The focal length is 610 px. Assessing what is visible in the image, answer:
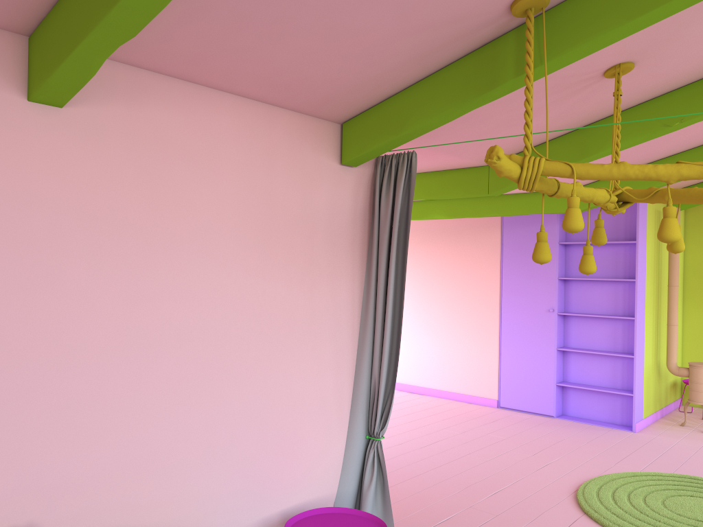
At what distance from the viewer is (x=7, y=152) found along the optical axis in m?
2.59

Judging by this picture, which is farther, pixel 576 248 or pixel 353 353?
pixel 576 248

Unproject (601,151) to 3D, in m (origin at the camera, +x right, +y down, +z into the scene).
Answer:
(2.05, -0.97, 4.98)

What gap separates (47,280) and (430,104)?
231 centimetres

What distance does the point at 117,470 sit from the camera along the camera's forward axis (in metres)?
2.99

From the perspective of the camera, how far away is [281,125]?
3751mm

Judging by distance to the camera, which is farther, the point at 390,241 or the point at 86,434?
the point at 390,241

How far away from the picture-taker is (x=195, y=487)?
3326mm

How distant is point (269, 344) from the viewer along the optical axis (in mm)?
3709

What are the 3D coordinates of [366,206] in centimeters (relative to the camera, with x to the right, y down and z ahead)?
(11, -46, 437)

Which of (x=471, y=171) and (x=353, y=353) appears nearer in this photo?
(x=353, y=353)

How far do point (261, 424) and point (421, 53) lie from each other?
2351 mm

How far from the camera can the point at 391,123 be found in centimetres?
385

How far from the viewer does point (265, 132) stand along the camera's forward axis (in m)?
3.66

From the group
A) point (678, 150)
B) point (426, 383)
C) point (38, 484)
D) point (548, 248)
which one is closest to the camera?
point (38, 484)

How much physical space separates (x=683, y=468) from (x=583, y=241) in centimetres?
311

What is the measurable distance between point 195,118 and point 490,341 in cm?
643

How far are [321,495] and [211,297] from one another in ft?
5.35

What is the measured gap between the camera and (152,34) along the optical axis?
2.79 meters

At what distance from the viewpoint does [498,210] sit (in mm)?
7808

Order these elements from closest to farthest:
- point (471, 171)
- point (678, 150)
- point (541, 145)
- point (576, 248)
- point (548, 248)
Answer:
point (548, 248)
point (541, 145)
point (471, 171)
point (678, 150)
point (576, 248)

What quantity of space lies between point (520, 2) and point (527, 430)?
5.69 metres

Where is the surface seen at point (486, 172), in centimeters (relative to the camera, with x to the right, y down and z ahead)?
(126, -91, 567)
